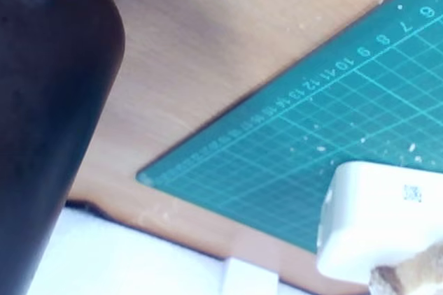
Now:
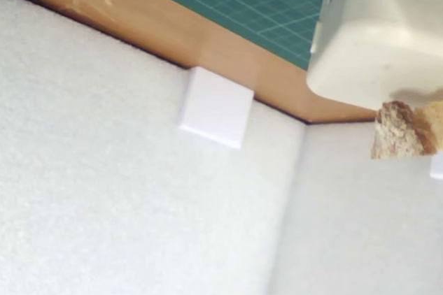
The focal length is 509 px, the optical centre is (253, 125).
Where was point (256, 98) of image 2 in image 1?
[281, 280]
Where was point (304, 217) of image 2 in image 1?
out of view
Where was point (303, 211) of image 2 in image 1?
out of view
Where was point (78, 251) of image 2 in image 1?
out of view
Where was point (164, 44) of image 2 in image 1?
[206, 242]
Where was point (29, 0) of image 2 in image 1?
[107, 219]
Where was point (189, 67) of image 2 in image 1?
[224, 258]
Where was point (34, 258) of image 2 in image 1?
out of view
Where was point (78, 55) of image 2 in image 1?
[141, 258]
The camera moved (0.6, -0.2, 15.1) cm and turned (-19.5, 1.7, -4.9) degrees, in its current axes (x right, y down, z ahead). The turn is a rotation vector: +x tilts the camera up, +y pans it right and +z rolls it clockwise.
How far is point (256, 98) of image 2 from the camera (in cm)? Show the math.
Match in image 1: (281, 280)
Lens distortion: small
Corrected for the turn = (281, 280) rotated by (19.5, -1.7, 4.9) degrees = (259, 103)
Parallax in y = 103 − 98 = 5 px, too small to triangulate
Estimated depth ≈ 59.7 cm
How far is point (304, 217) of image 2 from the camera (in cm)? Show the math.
Match in image 1: out of view, so can't triangulate
Estimated depth ≈ 58.5 cm
